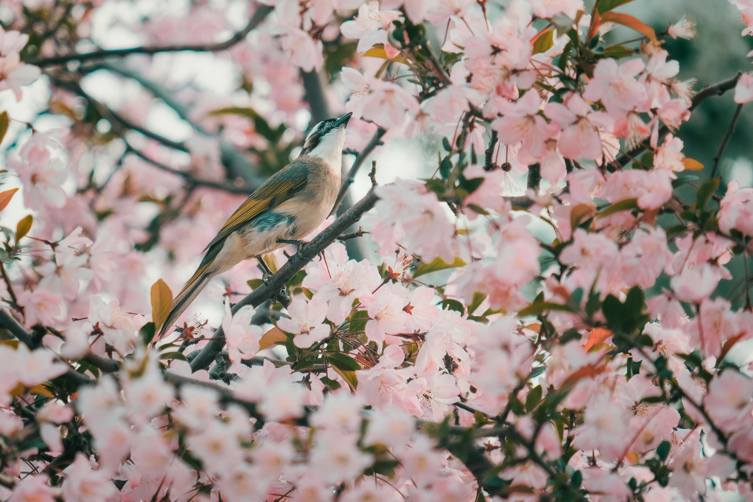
pixel (x=333, y=410) to the bird near (x=274, y=212) dist: 25.0cm
pixel (x=727, y=404) depth from viewpoint: 23.3cm
the bird near (x=274, y=212) farther than pixel (x=333, y=410) by: 23.4cm
depth at pixel (x=334, y=415): 21.9cm
pixel (x=752, y=170) camera distance: 63.6cm
